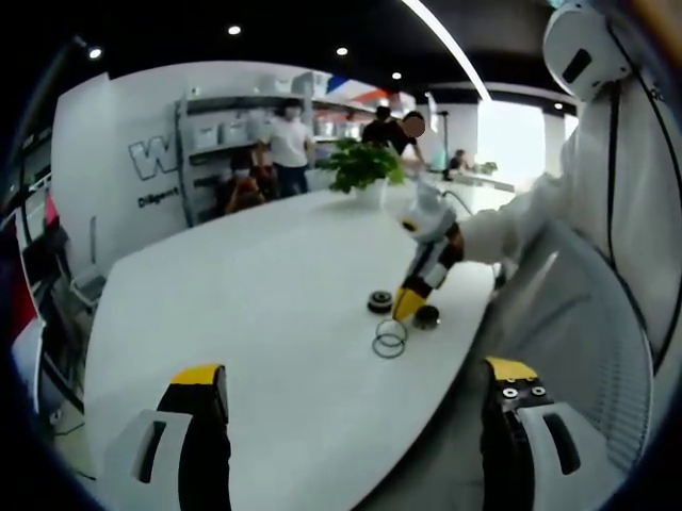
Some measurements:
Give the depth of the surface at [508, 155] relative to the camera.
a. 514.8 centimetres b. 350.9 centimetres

b.

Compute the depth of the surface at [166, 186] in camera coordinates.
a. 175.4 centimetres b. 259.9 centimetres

a.

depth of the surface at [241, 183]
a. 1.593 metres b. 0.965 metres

a.

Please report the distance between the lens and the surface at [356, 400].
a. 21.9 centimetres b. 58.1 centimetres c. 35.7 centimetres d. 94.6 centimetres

a.

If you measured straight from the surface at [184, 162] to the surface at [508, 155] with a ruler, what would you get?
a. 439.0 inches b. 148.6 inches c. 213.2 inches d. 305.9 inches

c.

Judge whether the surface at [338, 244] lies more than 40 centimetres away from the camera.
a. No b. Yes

b.

